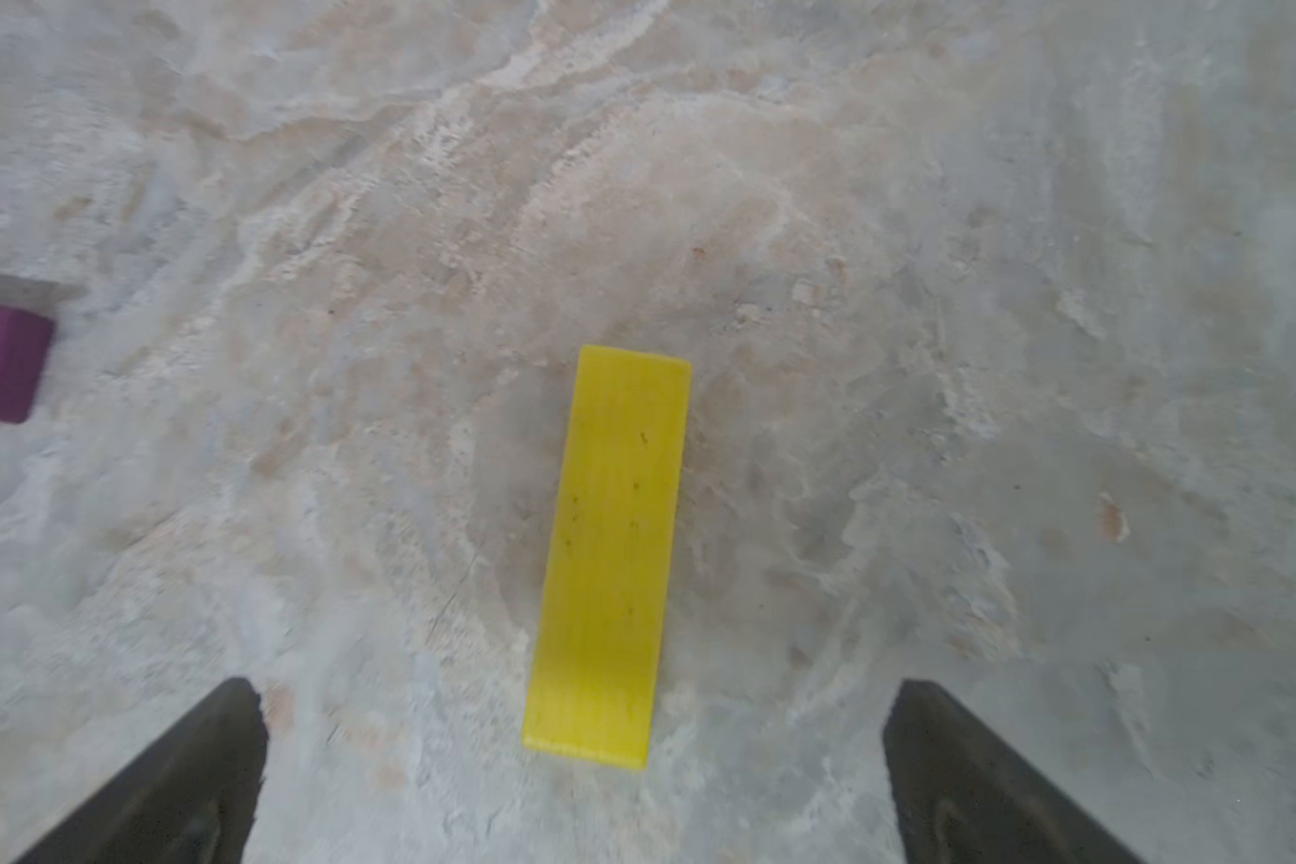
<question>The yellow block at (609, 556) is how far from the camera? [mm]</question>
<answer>154 millimeters</answer>
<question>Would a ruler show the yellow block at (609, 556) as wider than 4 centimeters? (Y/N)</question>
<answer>N</answer>
